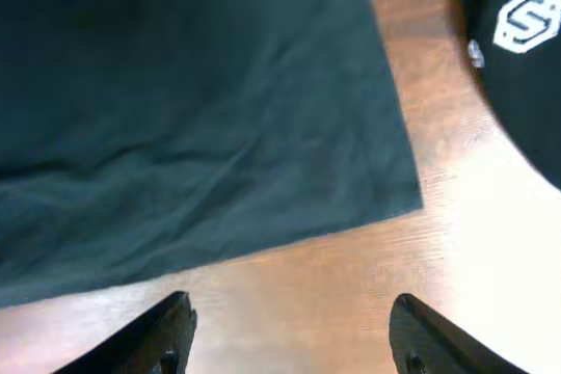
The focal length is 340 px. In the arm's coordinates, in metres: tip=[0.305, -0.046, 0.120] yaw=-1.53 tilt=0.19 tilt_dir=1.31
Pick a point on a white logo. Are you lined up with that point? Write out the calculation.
White logo: at (528, 23)
Going straight down, the gripper lands at: (327, 173)
Error right in the picture ≈ 0.083 m
Error up in the picture ≈ 0.080 m
Picture right, in the arm's axes = (cos(yaw), sin(yaw)) = (cos(-1.53), sin(-1.53)) = (0.041, -0.999)
Picture up, in the arm's axes = (-sin(yaw), cos(yaw)) = (0.999, 0.041)
Move = error right × picture right + error up × picture up = 0.083 × (0.041, -0.999) + 0.080 × (0.999, 0.041) = (0.083, -0.080) m
New position = tip + move = (0.305, -0.046) + (0.083, -0.080) = (0.388, -0.126) m
Distance to move = √(0.083² + (-0.080)²) = 0.115 m
Lined up (within 0.02 m)? 0.115 ≥ 0.02, so no
